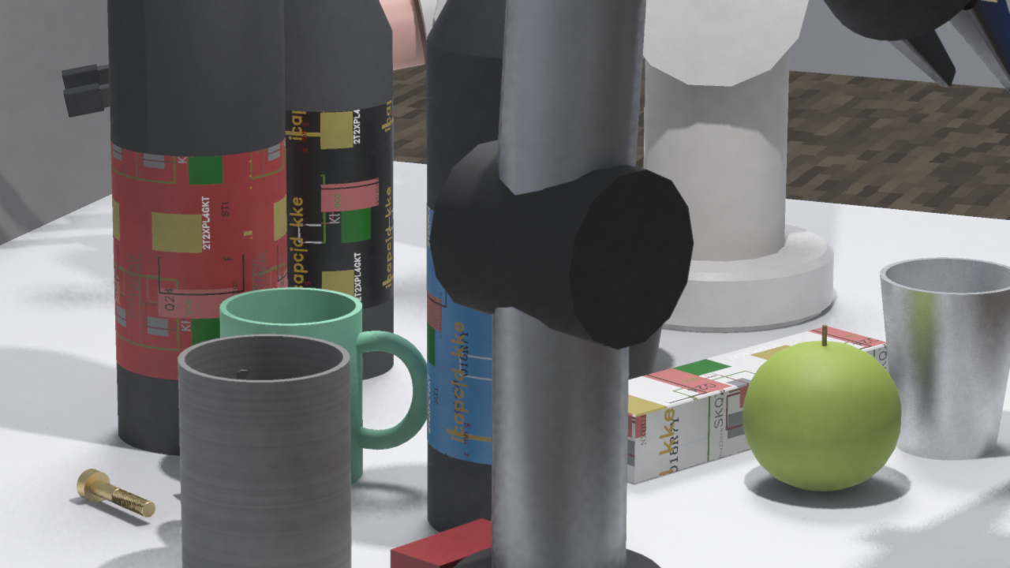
Given 2.8 meters, is the bolt @ <102, 488> nearer the camera than that?
yes
In this picture, how far from the camera is pixel <222, 513>?
It's roughly 1.55 meters from the lens.
Which one is less deep in the scene, the cup @ <948, 353> or pixel <647, 121>?
The cup @ <948, 353>, by the look of it.
